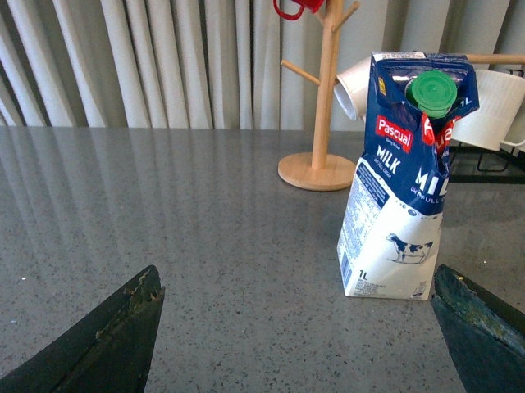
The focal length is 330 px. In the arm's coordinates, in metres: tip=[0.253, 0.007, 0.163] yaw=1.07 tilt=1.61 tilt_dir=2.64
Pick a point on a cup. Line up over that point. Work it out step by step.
Cup: at (350, 92)
Where the gripper would land: below the image
Error right in the image ≈ 0.109 m
Error up in the image ≈ 0.367 m
Image right, in the arm's axes = (cos(yaw), sin(yaw)) = (cos(1.07), sin(1.07)) = (0.480, 0.877)
Image up, in the arm's axes = (-sin(yaw), cos(yaw)) = (-0.877, 0.480)
Move = error right × image right + error up × image up = 0.109 × (0.480, 0.877) + 0.367 × (-0.877, 0.480) = (-0.270, 0.272) m
Target = tip + move = (0.253, 0.007) + (-0.270, 0.272) = (-0.017, 0.279) m
Distance to move = √((-0.270)² + 0.272²) = 0.383 m
Lined up already (within 0.02 m)? 0.383 ≥ 0.02, so no
